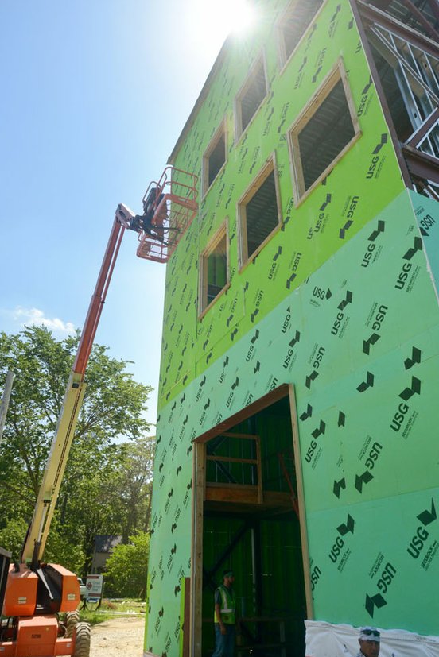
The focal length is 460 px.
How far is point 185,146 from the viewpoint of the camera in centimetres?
1636

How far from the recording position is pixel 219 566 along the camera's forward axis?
433 inches

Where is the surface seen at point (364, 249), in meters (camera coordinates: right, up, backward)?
(1.92, 1.05, -6.13)

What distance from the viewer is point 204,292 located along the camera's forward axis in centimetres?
1229

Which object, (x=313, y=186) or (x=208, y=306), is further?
(x=208, y=306)

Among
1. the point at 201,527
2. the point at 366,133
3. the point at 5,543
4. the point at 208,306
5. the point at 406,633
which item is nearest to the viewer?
the point at 406,633

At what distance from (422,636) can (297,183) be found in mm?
6880

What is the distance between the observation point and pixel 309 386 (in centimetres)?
668

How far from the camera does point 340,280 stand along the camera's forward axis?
21.3 feet

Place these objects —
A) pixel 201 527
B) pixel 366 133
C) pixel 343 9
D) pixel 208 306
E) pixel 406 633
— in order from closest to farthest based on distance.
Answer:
pixel 406 633 → pixel 366 133 → pixel 343 9 → pixel 201 527 → pixel 208 306

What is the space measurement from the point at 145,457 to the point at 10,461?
75.8 ft

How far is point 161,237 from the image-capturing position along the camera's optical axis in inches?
601

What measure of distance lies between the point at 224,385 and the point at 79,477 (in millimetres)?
17556

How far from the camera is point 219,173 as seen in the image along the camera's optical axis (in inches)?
491

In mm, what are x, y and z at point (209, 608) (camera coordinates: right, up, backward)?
(-242, -6591, -10898)

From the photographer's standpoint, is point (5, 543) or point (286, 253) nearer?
point (286, 253)

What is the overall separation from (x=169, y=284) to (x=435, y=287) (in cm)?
1103

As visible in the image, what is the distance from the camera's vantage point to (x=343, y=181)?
6891mm

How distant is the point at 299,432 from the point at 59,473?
8.88 m

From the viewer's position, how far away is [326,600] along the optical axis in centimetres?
559

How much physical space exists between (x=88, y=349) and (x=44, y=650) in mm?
7174

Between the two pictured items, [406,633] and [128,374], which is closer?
[406,633]

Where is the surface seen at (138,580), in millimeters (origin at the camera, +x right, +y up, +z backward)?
(-5001, -15549, -28514)
